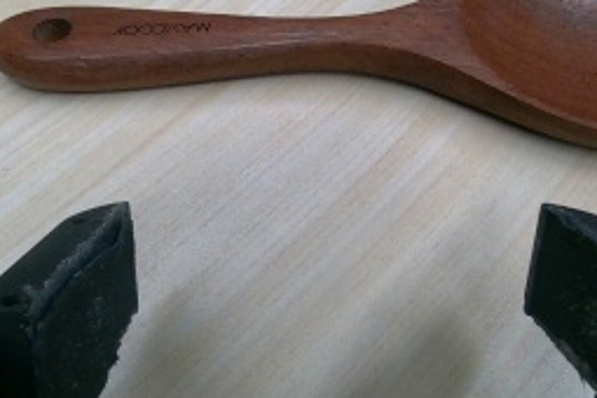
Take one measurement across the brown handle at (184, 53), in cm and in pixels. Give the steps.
Actual size ≈ 1.9 cm
Edge pixels: (184, 12), (184, 83)
Size in pixels = 83 − 12 = 71 px
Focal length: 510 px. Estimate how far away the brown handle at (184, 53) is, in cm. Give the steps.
Distance from the camera = focal length × actual size ÷ size in pixels = 510 × 1.9 ÷ 71 = 13.6 cm
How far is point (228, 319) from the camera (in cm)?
11.7
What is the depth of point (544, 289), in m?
0.090
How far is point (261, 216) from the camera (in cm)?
12.8
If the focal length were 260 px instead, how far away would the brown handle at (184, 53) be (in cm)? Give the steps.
Distance from the camera = focal length × actual size ÷ size in pixels = 260 × 1.9 ÷ 71 = 7.0 cm
